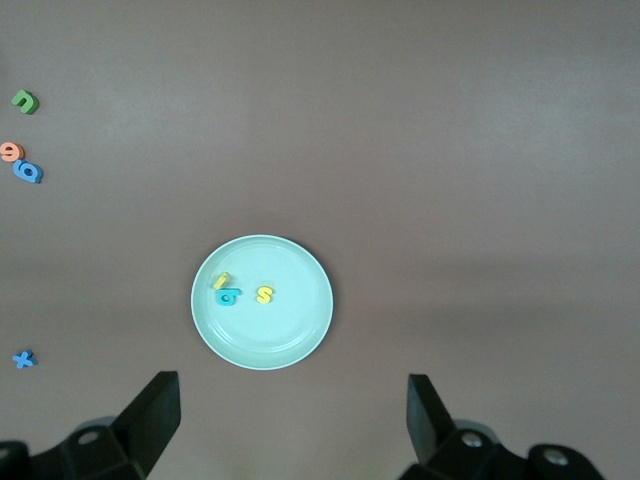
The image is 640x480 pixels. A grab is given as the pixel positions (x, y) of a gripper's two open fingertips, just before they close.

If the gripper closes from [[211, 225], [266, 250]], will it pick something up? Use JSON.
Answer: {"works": false, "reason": "slips"}

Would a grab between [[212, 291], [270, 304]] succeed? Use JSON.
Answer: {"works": false, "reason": "too_narrow"}

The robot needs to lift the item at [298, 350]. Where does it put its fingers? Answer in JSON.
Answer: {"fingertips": [[194, 270], [248, 293]]}

